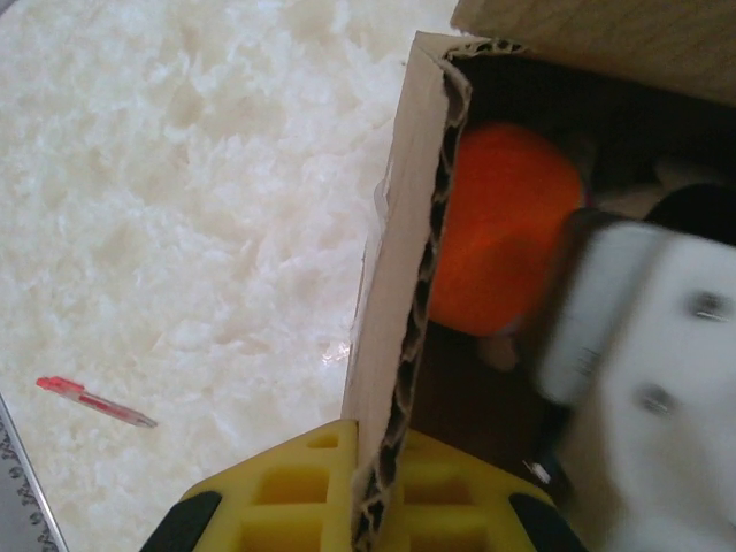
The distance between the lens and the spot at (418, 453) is 7.6 centimetres.
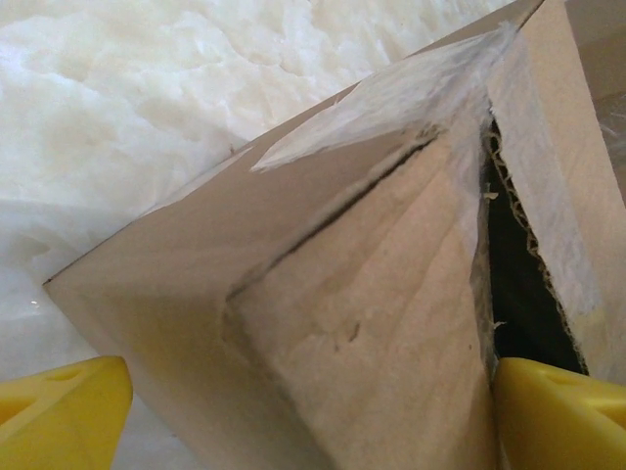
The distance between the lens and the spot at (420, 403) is 7.1 centimetres.
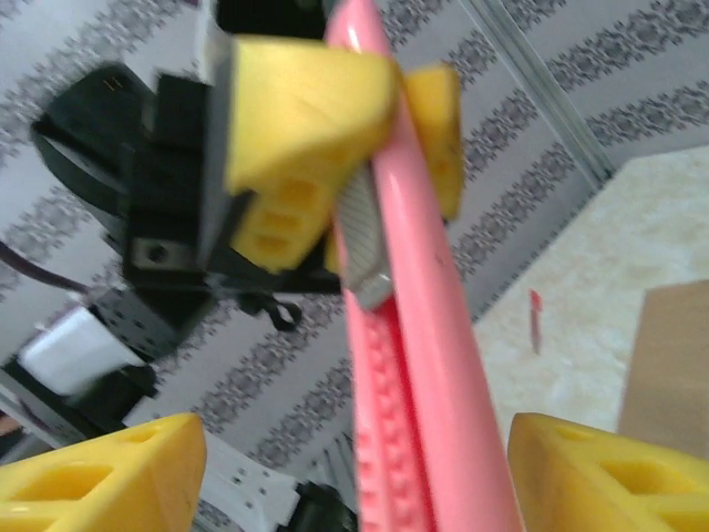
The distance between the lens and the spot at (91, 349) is 33.7 centimetres.
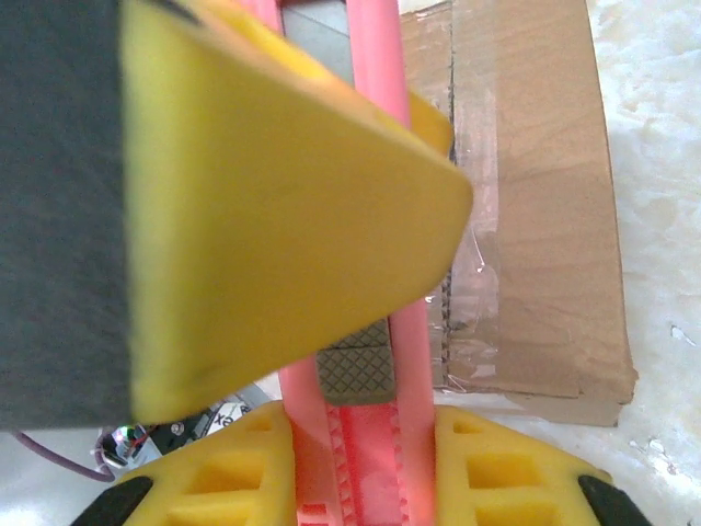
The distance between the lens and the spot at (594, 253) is 17.0 centimetres.
